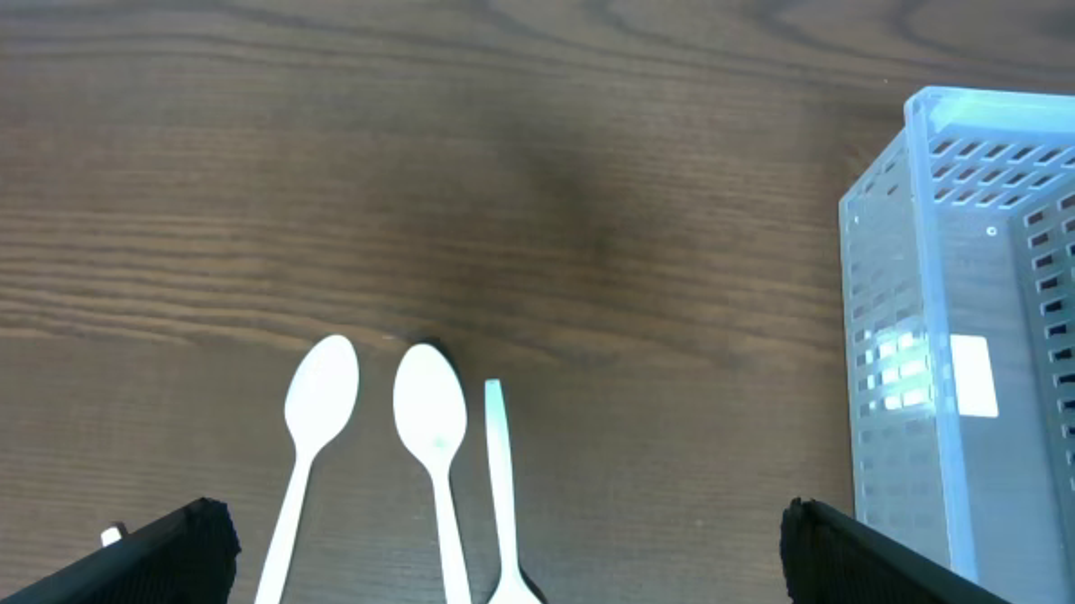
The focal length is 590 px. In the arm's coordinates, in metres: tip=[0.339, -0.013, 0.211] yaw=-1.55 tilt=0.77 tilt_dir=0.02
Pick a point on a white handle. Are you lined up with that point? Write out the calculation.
White handle: at (459, 603)
Spot straight below the gripper: (497, 518)
Offset right in the image: about -0.019 m
Offset up in the image: about -0.041 m
Image right, in the arm's axes = (cos(yaw), sin(yaw)) = (cos(-1.55), sin(-1.55)) = (0.021, -1.000)
Image up, in the arm's axes = (-sin(yaw), cos(yaw)) = (1.000, 0.021)
Move = offset right * image right + offset up * image up = -0.019 * (0.021, -1.000) + (-0.041) * (1.000, 0.021) = (-0.041, 0.018) m
Goal = tip + move = (0.339, -0.013) + (-0.041, 0.018) = (0.298, 0.005) m
Length of the move = sqrt((-0.041)^2 + 0.018^2) = 0.045 m
Lined up (within 0.02 m)? 0.045 >= 0.02, so no
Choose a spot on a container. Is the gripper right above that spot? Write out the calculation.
Container: at (956, 210)
Spot straight below the gripper: (497, 518)
Offset right in the image: about 0.272 m
Offset up in the image: about 0.176 m
Image right, in the arm's axes = (cos(yaw), sin(yaw)) = (cos(-1.55), sin(-1.55)) = (0.021, -1.000)
Image up, in the arm's axes = (-sin(yaw), cos(yaw)) = (1.000, 0.021)
Move = offset right * image right + offset up * image up = 0.272 * (0.021, -1.000) + 0.176 * (1.000, 0.021) = (0.182, -0.268) m
Goal = tip + move = (0.339, -0.013) + (0.182, -0.268) = (0.521, -0.281) m
Length of the move = sqrt(0.182^2 + (-0.268)^2) = 0.324 m
Lined up (within 0.02 m)? 0.324 >= 0.02, so no
